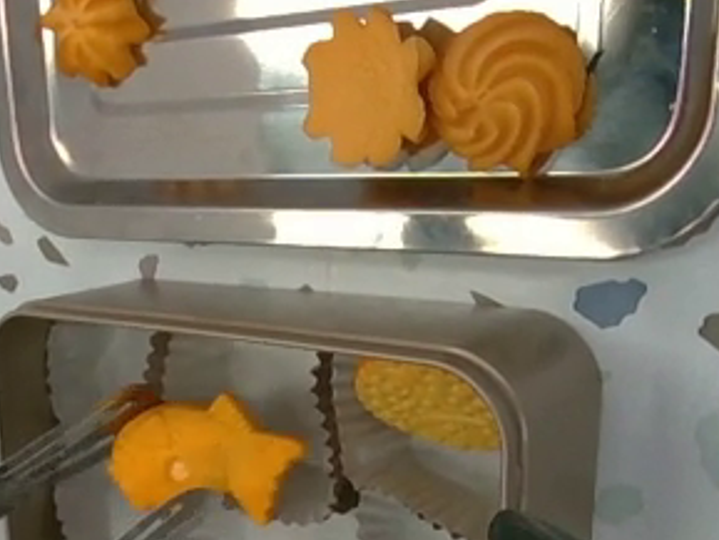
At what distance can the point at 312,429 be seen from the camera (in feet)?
1.007

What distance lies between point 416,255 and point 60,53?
148mm

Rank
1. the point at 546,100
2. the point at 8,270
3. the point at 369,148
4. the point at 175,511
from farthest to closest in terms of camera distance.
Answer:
the point at 8,270
the point at 175,511
the point at 369,148
the point at 546,100

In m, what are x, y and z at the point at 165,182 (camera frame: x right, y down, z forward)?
(-0.067, -0.030, 0.339)

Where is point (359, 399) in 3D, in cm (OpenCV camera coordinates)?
(0.0, 3.7, 28.1)

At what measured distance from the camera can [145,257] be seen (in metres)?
0.351

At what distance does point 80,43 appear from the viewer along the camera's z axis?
334mm

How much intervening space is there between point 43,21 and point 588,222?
0.202 metres

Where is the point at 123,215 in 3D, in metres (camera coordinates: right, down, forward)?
(-0.082, -0.019, 0.340)

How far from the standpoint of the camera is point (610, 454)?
0.897 ft

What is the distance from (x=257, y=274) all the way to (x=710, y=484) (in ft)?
0.494

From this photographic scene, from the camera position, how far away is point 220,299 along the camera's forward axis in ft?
0.998

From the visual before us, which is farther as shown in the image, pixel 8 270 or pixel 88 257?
pixel 8 270

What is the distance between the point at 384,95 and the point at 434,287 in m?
0.057

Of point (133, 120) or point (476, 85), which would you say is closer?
point (476, 85)

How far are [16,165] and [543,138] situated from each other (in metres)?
0.200

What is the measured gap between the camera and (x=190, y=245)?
339mm

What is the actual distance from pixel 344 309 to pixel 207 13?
112mm

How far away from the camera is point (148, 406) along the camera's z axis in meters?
0.310

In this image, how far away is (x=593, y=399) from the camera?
0.883ft

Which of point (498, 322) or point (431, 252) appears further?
point (431, 252)

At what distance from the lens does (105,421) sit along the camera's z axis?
0.315 m

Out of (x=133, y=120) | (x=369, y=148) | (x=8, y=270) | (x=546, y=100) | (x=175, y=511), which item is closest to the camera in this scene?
(x=546, y=100)
